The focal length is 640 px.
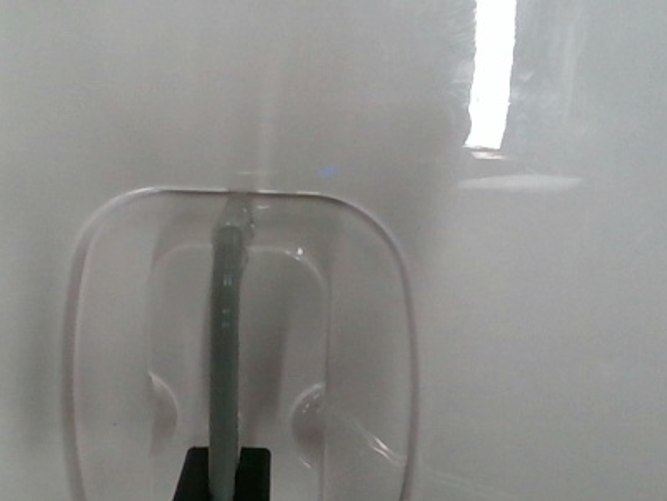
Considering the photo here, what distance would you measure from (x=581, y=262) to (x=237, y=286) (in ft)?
0.30

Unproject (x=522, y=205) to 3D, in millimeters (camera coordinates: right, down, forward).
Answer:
(49, -12, 174)

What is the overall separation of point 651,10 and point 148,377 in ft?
0.53

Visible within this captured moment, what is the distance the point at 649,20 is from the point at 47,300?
172 mm

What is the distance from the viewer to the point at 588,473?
0.621 feet

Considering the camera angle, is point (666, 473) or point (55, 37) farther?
point (666, 473)

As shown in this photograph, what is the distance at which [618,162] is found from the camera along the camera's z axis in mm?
173

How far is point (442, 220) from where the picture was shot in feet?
0.57

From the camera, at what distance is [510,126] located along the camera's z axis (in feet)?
0.55

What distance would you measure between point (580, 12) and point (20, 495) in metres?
0.20

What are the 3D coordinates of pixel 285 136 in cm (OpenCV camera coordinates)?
(-1.3, -3.0, 16.6)

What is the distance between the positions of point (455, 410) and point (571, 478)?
3.9 centimetres

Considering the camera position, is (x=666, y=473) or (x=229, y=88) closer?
(x=229, y=88)

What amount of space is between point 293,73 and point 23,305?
9.6 cm

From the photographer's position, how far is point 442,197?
0.17 meters

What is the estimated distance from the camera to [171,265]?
17.2cm

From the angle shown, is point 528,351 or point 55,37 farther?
point 528,351

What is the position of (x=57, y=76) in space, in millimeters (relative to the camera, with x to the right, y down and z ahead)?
(-72, -45, 160)

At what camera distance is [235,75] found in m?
0.16

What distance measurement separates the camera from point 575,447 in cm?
18.7

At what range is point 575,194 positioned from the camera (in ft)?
0.57
